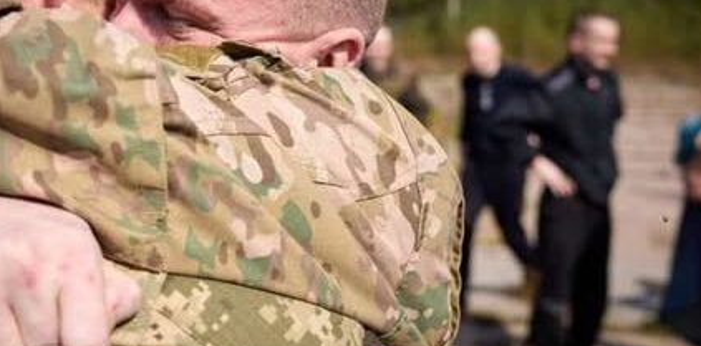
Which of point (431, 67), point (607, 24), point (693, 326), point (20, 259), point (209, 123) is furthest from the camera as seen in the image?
point (431, 67)

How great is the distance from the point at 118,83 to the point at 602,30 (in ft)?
15.4

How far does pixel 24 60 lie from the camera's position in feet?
2.40

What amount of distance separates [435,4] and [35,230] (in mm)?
32565

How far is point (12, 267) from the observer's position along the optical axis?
0.71 meters

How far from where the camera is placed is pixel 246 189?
0.83 m

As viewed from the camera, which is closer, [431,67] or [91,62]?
[91,62]

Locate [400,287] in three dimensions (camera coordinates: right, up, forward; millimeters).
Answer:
(54, -128, 1038)

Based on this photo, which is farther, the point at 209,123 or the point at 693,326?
the point at 693,326

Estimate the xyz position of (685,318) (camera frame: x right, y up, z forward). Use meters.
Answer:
(1.50, -0.66, 4.34)

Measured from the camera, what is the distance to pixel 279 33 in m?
1.09

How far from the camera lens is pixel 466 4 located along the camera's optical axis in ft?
95.2

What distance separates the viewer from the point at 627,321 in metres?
6.12

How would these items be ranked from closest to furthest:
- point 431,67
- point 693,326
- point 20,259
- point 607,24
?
1. point 20,259
2. point 693,326
3. point 607,24
4. point 431,67

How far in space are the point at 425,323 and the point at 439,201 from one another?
14 cm

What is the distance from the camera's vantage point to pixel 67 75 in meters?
0.74

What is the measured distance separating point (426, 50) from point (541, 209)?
1995cm

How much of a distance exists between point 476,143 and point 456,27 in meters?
20.5

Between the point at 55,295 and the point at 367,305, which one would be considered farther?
the point at 367,305

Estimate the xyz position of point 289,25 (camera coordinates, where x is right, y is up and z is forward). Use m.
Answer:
(-0.07, 0.17, 1.09)

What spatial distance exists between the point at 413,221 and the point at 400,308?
0.33ft

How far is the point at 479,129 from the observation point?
19.5ft

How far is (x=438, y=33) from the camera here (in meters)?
26.1
